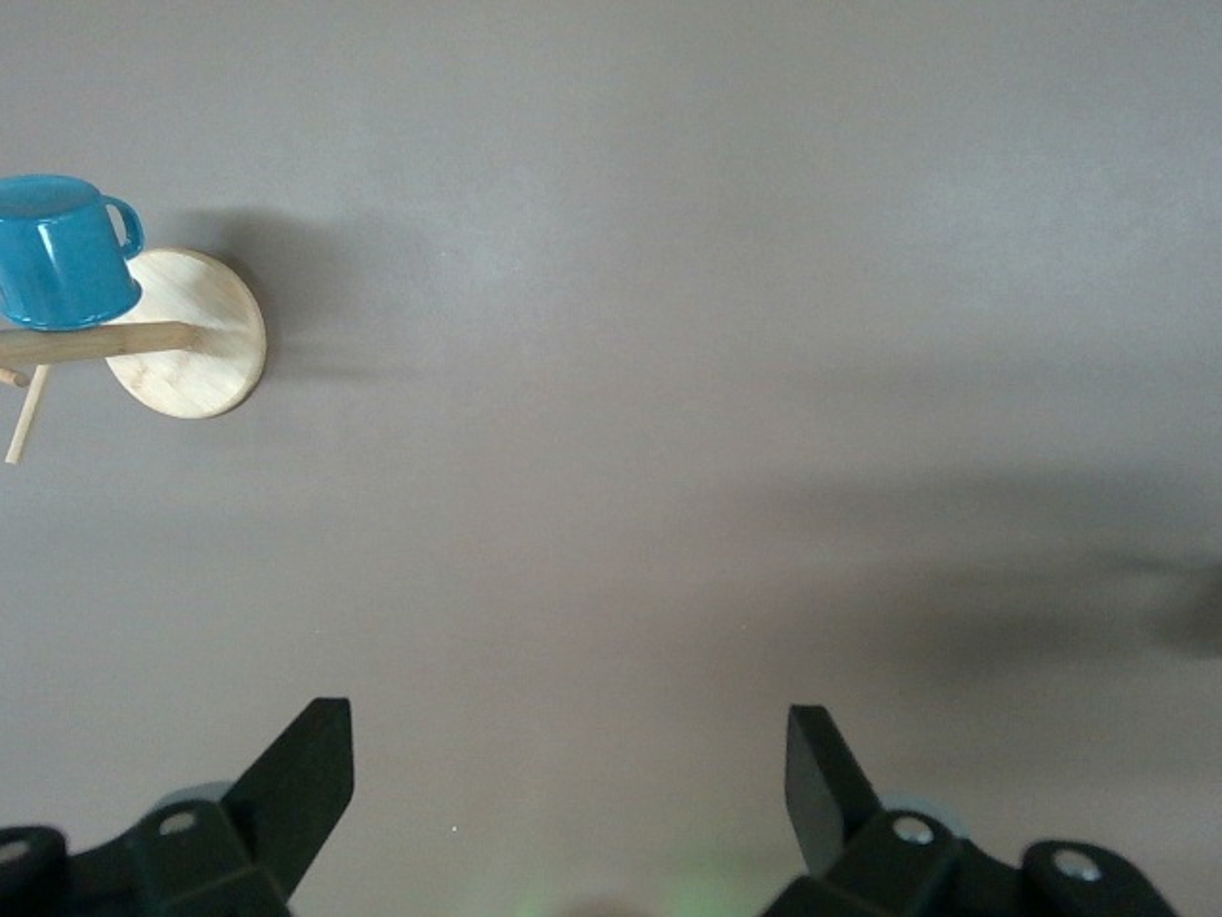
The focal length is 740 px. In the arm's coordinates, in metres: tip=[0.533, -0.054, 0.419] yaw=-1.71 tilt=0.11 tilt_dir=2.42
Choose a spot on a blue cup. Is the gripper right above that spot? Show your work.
Blue cup: pixel (65, 277)
Spot straight below the gripper: (636, 449)
Offset right in the image ≈ -0.329 m
Offset up in the image ≈ 0.128 m
Image right, in the arm's axes = (cos(yaw), sin(yaw)) = (cos(-1.71), sin(-1.71)) = (-0.139, -0.990)
Image up, in the arm's axes = (-sin(yaw), cos(yaw)) = (0.990, -0.139)
Move = offset right × image right + offset up × image up = -0.329 × (-0.139, -0.990) + 0.128 × (0.990, -0.139) = (0.172, 0.308) m
Target = tip + move = (0.533, -0.054) + (0.172, 0.308) = (0.705, 0.254) m
Distance to move = √(0.172² + 0.308²) = 0.353 m
Lined up (within 0.02 m)? 0.353 ≥ 0.02, so no
